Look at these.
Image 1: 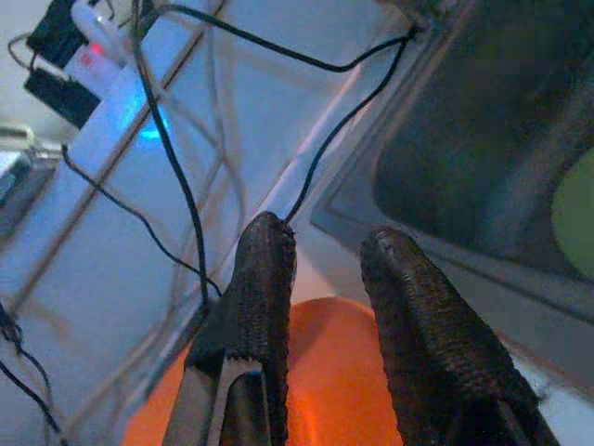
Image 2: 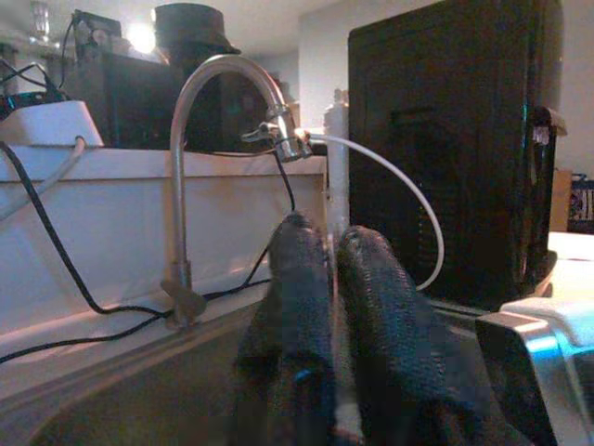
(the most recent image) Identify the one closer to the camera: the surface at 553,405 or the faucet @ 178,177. The surface at 553,405.
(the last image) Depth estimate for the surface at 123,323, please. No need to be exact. 19 inches.
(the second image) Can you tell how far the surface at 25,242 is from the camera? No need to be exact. 15 inches.
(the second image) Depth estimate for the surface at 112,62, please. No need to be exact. 20 inches.
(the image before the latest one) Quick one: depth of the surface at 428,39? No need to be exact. 16 inches.
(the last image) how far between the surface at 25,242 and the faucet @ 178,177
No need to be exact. 7 inches.
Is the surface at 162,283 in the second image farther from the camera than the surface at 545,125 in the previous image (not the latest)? Yes.
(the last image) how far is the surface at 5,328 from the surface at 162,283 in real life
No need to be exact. 6 inches.
